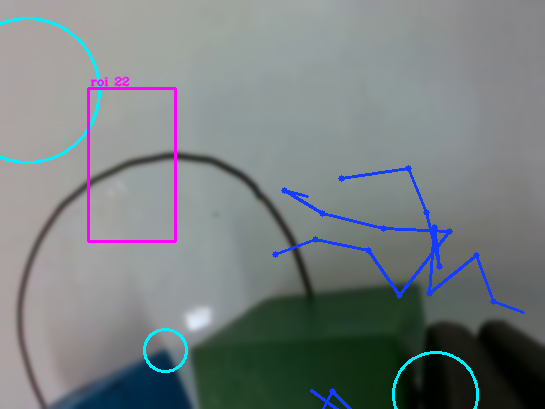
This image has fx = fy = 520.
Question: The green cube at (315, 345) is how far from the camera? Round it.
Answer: 4 inches or so.

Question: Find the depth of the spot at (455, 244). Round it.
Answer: 6 inches, roughly.

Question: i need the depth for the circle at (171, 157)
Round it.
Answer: Around 7 inches.

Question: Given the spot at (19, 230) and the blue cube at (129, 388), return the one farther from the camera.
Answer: Farther: the spot at (19, 230)

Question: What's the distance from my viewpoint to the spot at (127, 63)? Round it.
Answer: Somewhere near 7 inches.

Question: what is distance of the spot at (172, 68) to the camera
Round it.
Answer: 7 inches.

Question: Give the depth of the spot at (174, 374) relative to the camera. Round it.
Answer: 7 inches or so.

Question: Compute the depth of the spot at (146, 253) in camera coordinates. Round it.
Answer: It's 8 inches away.

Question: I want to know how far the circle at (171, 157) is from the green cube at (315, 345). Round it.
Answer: About 4 inches, straight-line.

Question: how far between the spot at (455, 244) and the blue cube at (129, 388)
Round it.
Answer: I get 4 inches.

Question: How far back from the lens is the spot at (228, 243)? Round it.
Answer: Close to 7 inches.

